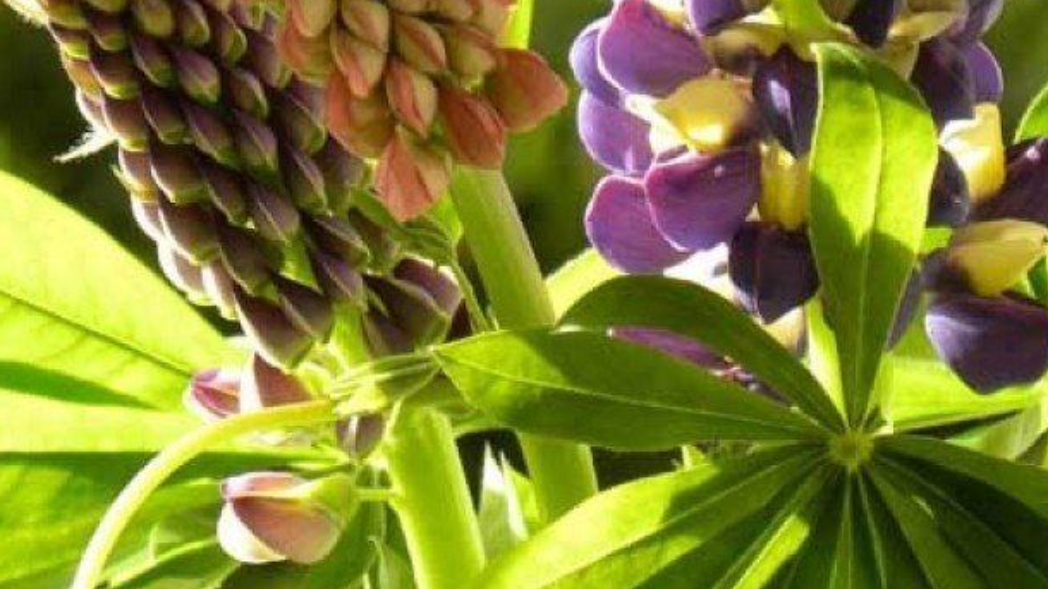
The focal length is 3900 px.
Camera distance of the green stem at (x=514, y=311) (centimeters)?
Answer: 59.5 cm
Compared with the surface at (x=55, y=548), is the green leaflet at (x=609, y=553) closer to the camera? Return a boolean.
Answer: true
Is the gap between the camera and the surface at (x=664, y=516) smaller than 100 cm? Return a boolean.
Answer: true
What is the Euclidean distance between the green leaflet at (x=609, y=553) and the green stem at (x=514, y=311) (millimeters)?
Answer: 48 mm
